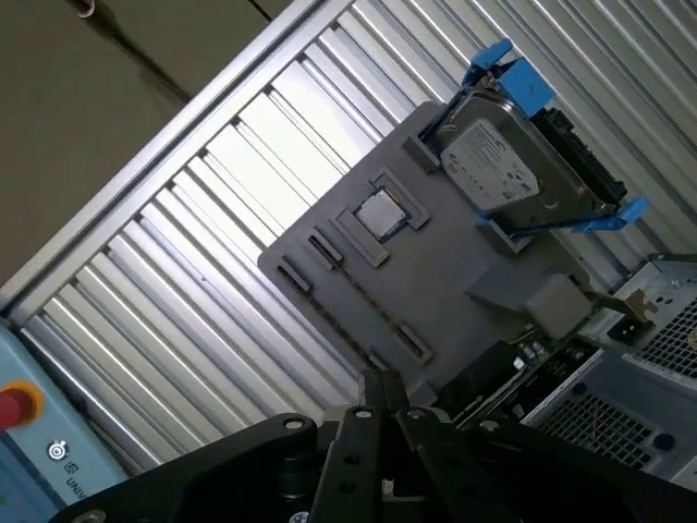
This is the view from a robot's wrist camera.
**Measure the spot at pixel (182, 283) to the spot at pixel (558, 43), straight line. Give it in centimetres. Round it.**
39 centimetres

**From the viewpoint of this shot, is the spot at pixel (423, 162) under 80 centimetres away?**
Yes

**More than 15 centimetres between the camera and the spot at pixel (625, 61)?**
Yes

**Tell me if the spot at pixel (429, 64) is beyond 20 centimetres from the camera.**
Yes

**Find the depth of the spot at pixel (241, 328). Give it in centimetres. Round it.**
38 centimetres

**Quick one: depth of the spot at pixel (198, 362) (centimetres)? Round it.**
38 centimetres

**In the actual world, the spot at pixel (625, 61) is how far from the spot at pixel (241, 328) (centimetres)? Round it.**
41 centimetres

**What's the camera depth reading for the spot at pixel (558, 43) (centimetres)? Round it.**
37 centimetres

